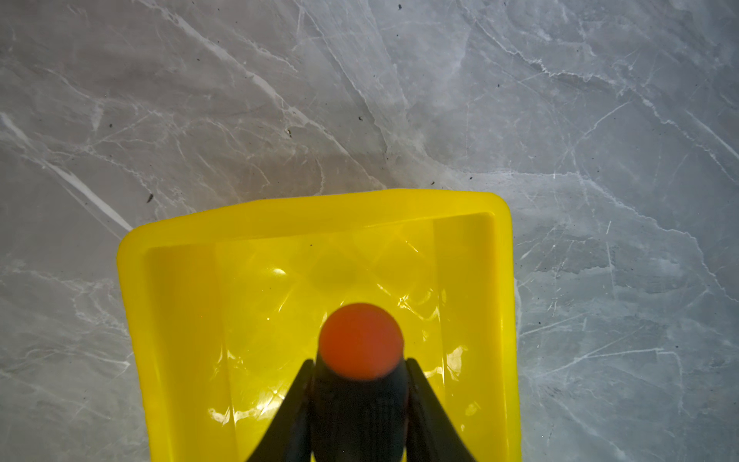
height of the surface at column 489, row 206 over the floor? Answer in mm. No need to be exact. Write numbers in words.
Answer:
seventy-five millimetres
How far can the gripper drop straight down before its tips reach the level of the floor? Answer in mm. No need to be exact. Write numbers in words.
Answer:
one hundred four millimetres
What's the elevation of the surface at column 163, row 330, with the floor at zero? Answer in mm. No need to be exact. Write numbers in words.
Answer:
seventy millimetres
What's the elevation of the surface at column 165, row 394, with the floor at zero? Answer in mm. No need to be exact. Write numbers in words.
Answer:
seventy-two millimetres
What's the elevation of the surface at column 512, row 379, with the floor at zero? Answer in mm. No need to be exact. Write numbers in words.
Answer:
seventy-four millimetres
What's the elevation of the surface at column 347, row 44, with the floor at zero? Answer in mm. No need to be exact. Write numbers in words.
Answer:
zero millimetres
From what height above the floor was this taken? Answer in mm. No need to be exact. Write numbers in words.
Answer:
one hundred ninety-six millimetres
